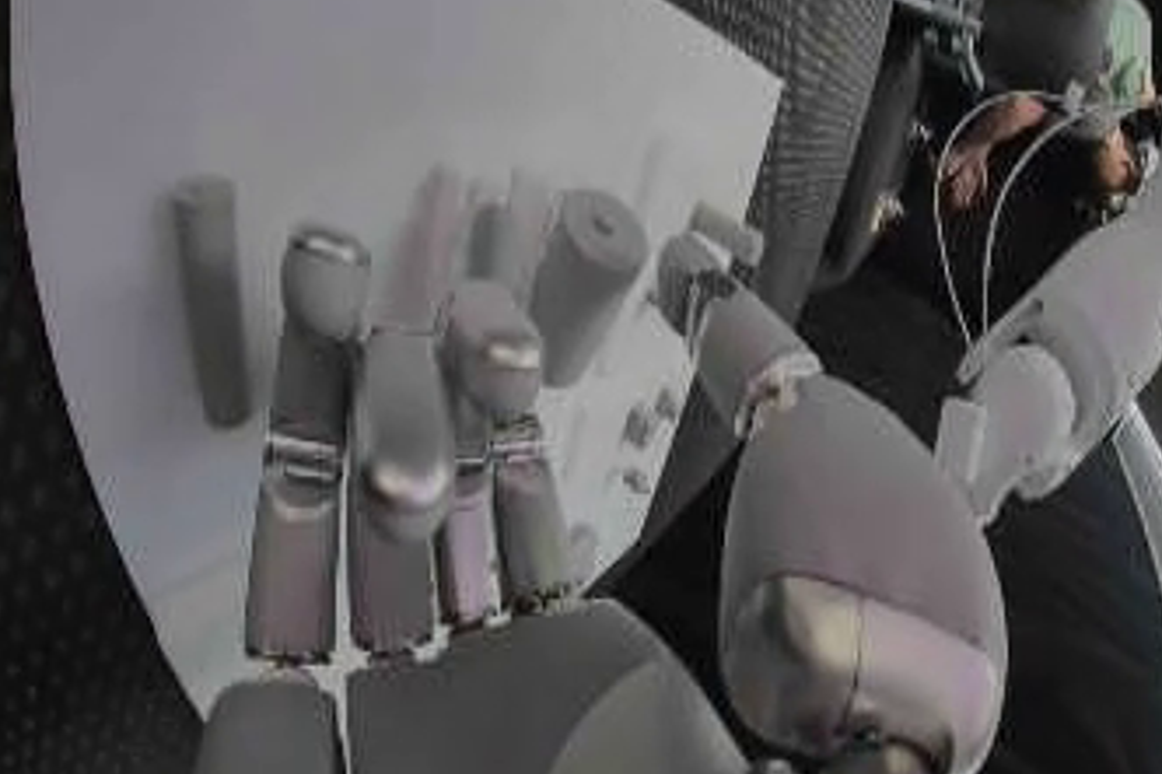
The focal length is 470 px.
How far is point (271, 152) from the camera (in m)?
0.098
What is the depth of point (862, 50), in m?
0.448
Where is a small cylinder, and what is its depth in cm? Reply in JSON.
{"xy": [208, 232], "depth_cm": 8.1}
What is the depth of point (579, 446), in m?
0.258
